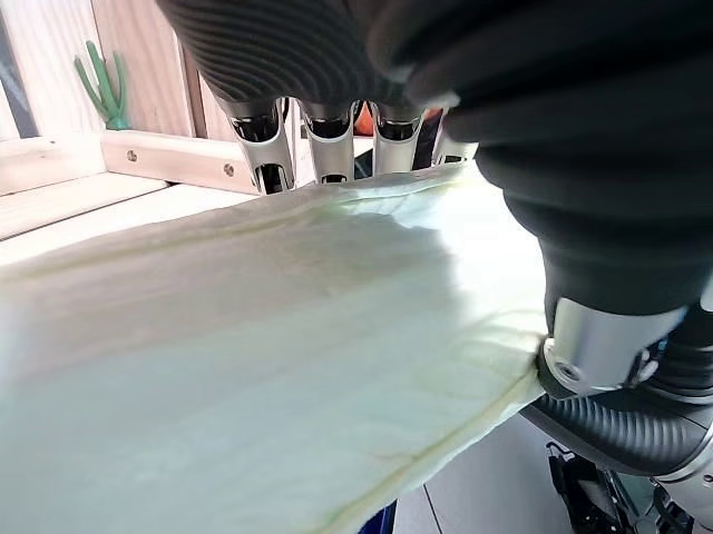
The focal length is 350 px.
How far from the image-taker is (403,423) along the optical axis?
0.098m

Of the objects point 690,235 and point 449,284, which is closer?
point 690,235

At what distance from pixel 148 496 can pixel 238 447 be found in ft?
0.068

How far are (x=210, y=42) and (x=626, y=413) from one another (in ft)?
0.481

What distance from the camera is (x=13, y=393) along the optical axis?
8.4 centimetres

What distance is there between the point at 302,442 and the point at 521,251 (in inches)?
3.91

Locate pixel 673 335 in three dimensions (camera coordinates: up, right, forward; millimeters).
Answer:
(-12, 77, 87)

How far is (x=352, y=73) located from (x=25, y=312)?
105 mm

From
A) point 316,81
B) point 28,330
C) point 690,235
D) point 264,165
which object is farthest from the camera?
point 264,165

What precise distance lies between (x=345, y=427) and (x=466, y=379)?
3.9cm

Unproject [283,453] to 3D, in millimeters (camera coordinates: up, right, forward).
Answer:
(-43, -21, 90)

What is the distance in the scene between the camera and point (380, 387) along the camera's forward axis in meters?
0.102

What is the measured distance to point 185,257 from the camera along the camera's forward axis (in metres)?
0.112

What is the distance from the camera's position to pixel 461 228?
13.5 centimetres

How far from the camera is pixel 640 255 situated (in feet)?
0.170

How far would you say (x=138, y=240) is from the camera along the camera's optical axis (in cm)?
11.0

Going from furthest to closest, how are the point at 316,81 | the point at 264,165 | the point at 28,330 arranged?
the point at 264,165 → the point at 28,330 → the point at 316,81

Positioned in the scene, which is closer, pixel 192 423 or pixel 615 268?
pixel 615 268

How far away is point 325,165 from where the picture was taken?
12.7 cm

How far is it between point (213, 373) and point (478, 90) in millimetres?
93

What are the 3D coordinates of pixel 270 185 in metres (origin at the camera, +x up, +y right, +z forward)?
(0.038, -0.034, 0.128)

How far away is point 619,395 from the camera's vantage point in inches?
4.37

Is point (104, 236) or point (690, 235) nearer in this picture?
point (690, 235)
